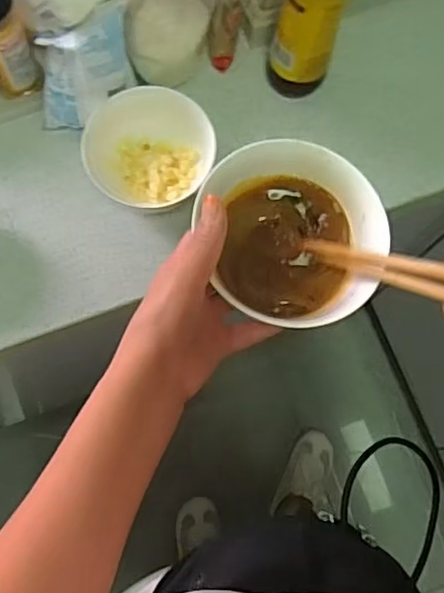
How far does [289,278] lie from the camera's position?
1.357ft

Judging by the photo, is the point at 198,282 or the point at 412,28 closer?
the point at 198,282

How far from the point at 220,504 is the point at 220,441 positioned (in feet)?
0.48

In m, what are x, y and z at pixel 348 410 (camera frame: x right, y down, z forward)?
(0.299, 0.275, 1.397)

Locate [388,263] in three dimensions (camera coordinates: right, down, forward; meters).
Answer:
(0.099, -0.019, 0.361)

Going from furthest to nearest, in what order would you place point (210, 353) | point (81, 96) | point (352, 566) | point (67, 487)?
point (81, 96)
point (352, 566)
point (210, 353)
point (67, 487)

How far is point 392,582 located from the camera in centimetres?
41.9

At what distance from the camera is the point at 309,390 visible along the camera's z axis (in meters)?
1.42

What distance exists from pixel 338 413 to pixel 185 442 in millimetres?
373

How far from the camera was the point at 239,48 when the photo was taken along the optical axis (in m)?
0.68

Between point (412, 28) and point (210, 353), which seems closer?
point (210, 353)

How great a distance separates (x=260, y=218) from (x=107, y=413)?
17.7 cm

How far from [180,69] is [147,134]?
0.259ft

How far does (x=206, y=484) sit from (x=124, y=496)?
1.07m

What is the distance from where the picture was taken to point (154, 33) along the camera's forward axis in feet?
1.97

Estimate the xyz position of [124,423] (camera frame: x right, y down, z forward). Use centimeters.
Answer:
(-5.8, 7.5, 33.6)

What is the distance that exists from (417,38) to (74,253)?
18.18 inches

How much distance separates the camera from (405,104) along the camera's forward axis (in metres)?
0.70

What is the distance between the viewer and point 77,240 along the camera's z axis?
608mm

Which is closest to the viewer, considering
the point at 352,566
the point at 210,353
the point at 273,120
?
the point at 210,353

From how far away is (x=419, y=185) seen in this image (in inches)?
26.86

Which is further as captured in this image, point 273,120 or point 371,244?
point 273,120

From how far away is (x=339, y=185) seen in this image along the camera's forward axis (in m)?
0.41
